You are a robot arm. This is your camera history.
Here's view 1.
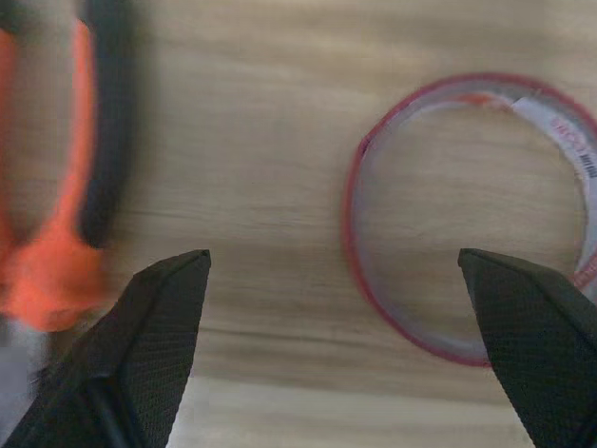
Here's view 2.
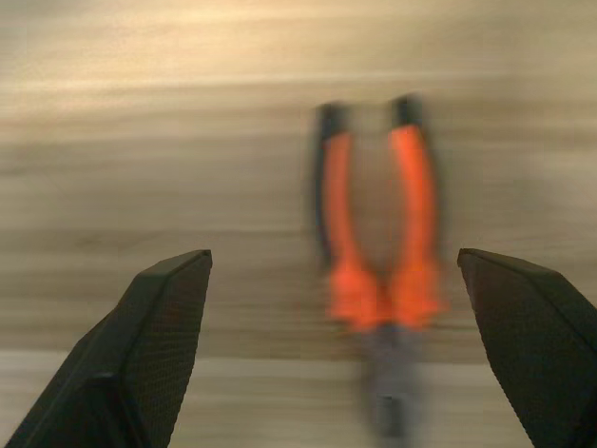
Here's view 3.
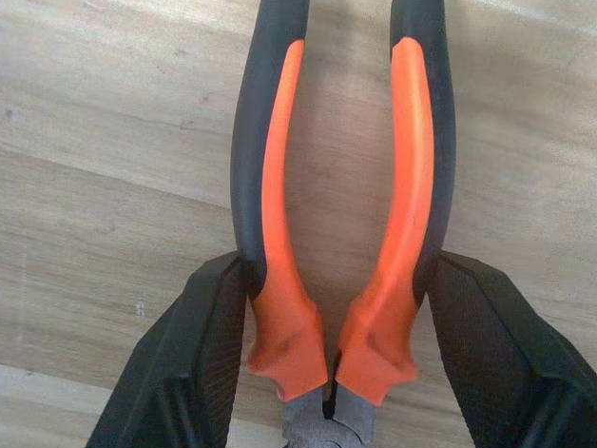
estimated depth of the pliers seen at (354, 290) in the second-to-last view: 15.7 centimetres
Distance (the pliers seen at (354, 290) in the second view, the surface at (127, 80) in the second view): 16.0 centimetres
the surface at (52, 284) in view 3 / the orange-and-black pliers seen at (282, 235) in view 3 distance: 7.5 centimetres
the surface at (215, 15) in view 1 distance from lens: 12.7 centimetres
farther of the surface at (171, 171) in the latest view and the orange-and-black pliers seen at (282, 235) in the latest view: The surface at (171, 171) in the latest view
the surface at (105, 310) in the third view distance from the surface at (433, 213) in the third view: 9.5 centimetres
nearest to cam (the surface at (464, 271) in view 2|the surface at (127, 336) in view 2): The surface at (127, 336) in view 2
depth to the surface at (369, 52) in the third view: 10.0 centimetres
